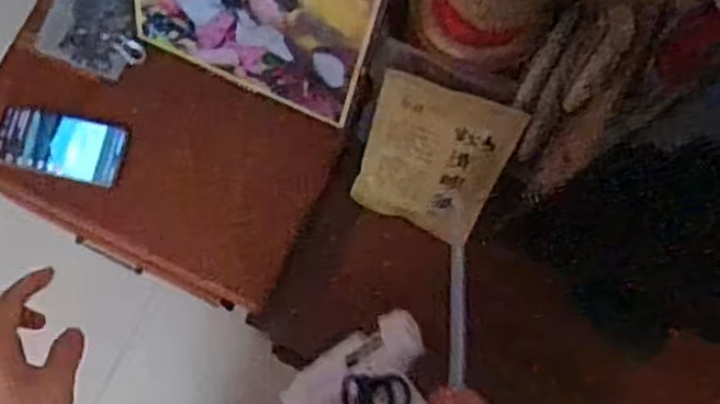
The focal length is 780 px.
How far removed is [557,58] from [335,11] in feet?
0.79

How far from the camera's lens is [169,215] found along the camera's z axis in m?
0.98

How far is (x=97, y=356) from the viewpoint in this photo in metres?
1.30

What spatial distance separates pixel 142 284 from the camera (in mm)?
1306

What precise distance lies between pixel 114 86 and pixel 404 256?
0.43 meters

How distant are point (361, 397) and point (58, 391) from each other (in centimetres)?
18.1

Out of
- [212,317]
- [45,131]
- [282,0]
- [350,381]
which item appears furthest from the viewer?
[212,317]

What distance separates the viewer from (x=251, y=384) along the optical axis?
1.31 meters

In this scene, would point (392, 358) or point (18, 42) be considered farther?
point (18, 42)

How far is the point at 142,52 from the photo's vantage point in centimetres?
95.8

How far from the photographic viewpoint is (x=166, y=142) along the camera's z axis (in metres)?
0.97

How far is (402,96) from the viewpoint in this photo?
89.6cm

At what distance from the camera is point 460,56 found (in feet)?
2.77

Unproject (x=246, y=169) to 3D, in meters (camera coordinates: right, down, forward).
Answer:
(-0.145, -0.040, 0.967)

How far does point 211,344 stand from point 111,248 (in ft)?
1.21

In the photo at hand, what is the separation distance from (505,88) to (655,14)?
16.1cm

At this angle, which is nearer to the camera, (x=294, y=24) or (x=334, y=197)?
(x=294, y=24)

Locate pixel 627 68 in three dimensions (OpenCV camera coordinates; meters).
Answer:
(0.282, -0.142, 0.852)

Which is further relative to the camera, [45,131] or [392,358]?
[45,131]

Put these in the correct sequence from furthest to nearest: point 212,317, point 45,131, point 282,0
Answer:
point 212,317 → point 45,131 → point 282,0

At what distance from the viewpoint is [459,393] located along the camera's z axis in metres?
0.46

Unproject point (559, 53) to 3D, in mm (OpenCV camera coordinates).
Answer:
(206, -156, 834)

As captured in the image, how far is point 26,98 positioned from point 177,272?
291 millimetres
